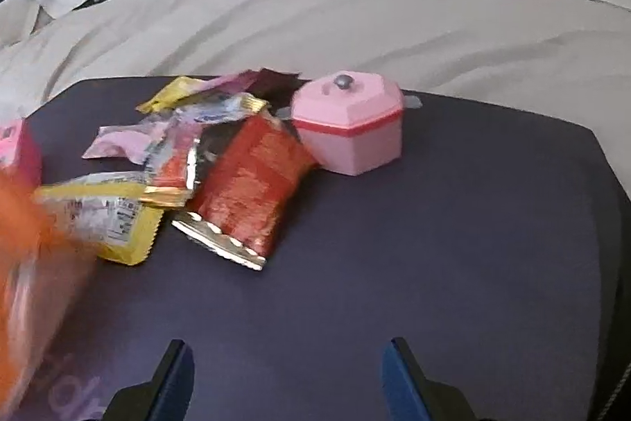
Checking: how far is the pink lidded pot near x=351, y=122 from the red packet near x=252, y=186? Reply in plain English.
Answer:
Just about 61 mm.
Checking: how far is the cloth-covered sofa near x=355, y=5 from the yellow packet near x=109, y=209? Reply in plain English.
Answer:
Just about 478 mm.
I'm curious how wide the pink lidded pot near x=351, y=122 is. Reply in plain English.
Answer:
About 60 mm across.
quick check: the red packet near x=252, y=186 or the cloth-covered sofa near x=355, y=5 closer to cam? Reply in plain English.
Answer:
The red packet is nearer the lens.
